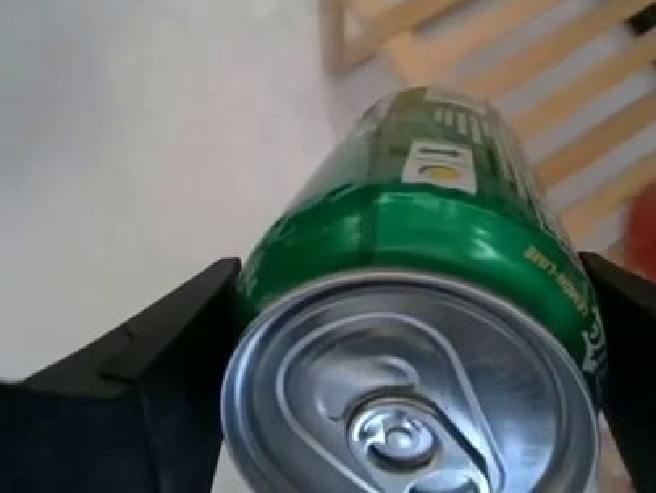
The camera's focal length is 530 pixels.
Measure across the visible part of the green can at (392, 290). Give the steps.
Physical size: about 5.6 cm
Opposite edges: (236, 290), (593, 290)
Apparent size = 593 - 236 = 357 px
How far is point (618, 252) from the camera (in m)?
0.26
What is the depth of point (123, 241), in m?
0.42
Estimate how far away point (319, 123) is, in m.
0.44
